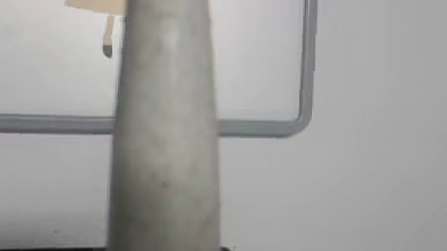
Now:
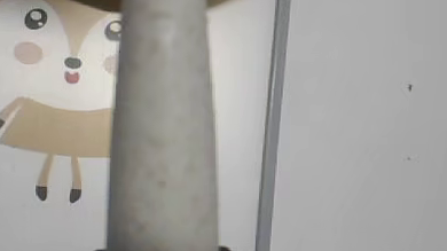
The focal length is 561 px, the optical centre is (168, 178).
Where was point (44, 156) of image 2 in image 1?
[105, 16]
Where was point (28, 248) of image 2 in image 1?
[97, 102]
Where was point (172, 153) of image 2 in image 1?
moved
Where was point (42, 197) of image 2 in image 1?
[108, 55]
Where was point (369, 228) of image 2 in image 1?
[401, 76]
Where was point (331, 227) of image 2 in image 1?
[367, 76]
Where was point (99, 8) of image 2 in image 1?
out of view
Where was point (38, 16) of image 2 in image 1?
out of view
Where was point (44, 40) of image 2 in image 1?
out of view
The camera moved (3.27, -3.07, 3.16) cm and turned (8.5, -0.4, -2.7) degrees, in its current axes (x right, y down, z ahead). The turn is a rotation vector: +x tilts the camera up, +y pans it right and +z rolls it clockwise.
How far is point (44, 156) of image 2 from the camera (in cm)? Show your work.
Match in image 1: (105, 16)
Lens distortion: small
Corrected for the turn = (105, 16) rotated by (-8.5, 0.4, 2.7) degrees = (116, 101)
Parallax in x = 116 - 44 = 72 px
Pixels from centre = 116 - 168 = -52 px
Depth = (focal length * move right - pixels from centre * move ahead) / parallax = (561 * 3.27 - (-52) * 3.16) / 72 = (1834.47 - (-164.32)) / 72 = 1998.79 / 72 = 27.8 cm
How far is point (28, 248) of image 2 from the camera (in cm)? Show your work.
Match in image 1: (97, 102)
Lens distortion: small
Corrected for the turn = (97, 102) rotated by (-8.5, 0.4, 2.7) degrees = (103, 183)
Parallax in x = 103 - 28 = 75 px
Pixels from centre = 103 - 168 = -65 px
Depth = (focal length * move right - pixels from centre * move ahead) / parallax = (561 * 3.27 - (-65) * 3.16) / 75 = (1834.47 - (-205.4)) / 75 = 2039.87 / 75 = 27.2 cm
